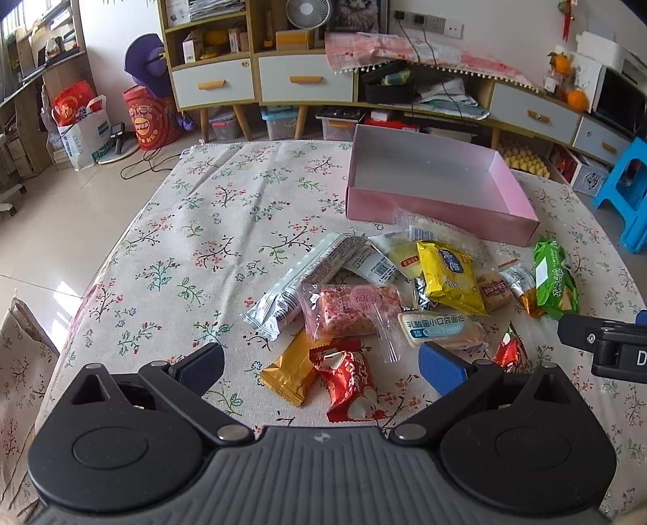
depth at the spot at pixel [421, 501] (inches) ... 1.5
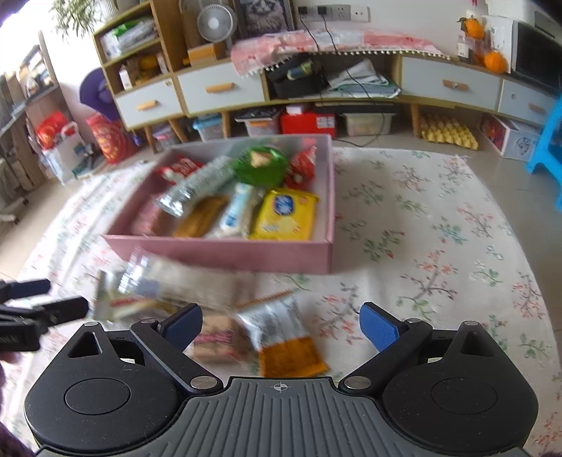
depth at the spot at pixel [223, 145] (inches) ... 14.6
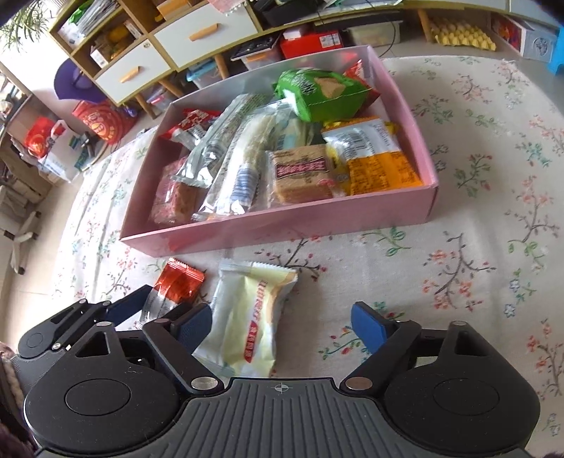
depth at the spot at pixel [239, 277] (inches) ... 7.1
